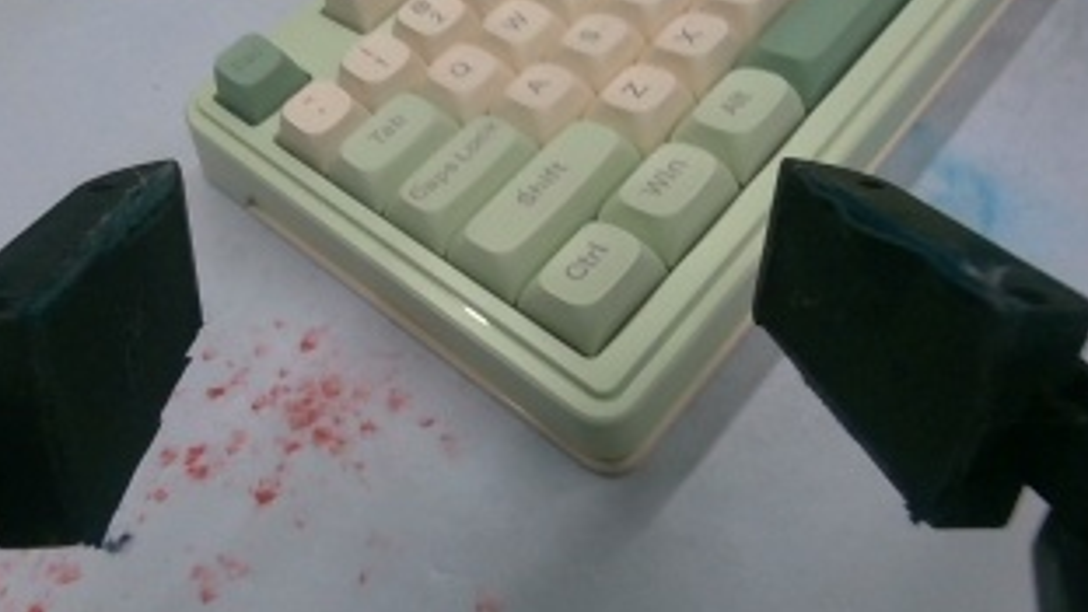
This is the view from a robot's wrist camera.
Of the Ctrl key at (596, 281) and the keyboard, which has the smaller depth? the Ctrl key
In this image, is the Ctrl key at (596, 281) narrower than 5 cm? yes
